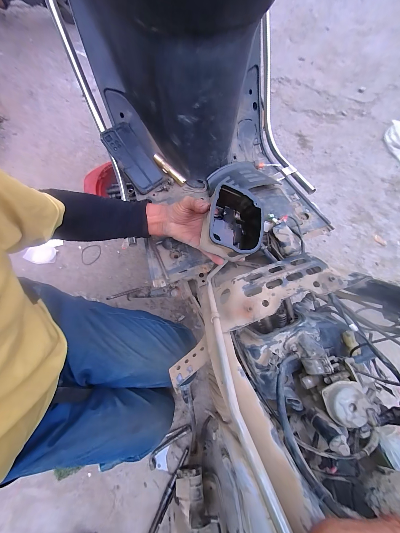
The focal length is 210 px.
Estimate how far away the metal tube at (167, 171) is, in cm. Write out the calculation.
Edges: (153, 155), (184, 184)
Physical span ≈ 11.2 cm
Span in pixels = √((184 − 153)² + (184 − 155)²) = 42 px
Depth = focal length × physical span / span in pixels = 210 × 11.2 / 42 = 56.0 cm
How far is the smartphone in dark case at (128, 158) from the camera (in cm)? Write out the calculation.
Edges: (111, 127), (154, 189)
Physical span ≈ 19.1 cm
Span in pixels = √((154 − 111)² + (189 − 127)²) = 75 px
Depth = focal length × physical span / span in pixels = 210 × 19.1 / 75 = 53.5 cm
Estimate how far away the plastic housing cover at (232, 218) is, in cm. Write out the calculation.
Edges: (246, 189), (224, 259)
Physical span ≈ 13.4 cm
Span in pixels = √((246 − 224)² + (259 − 189)²) = 73 px
Depth = focal length × physical span / span in pixels = 210 × 13.4 / 73 = 38.5 cm
